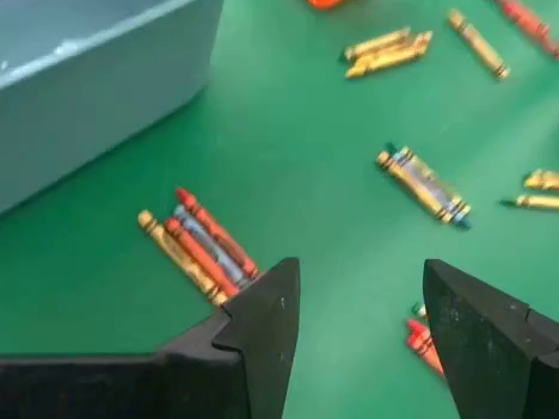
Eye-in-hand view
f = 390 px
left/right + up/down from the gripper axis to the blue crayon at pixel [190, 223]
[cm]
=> 10.5 cm left; 4.5 cm down
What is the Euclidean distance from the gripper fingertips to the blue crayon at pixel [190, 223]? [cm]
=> 18.6 cm
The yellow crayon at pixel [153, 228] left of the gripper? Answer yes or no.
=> yes
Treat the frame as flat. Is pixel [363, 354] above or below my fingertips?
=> below
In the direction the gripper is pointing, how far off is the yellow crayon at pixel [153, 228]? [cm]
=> 14.0 cm
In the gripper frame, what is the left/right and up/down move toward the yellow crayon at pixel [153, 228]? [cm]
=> 12.7 cm left; 4.6 cm down
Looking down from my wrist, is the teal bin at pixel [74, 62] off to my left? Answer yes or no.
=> yes
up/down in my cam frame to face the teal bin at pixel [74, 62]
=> up
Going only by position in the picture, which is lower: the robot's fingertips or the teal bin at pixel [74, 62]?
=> the robot's fingertips
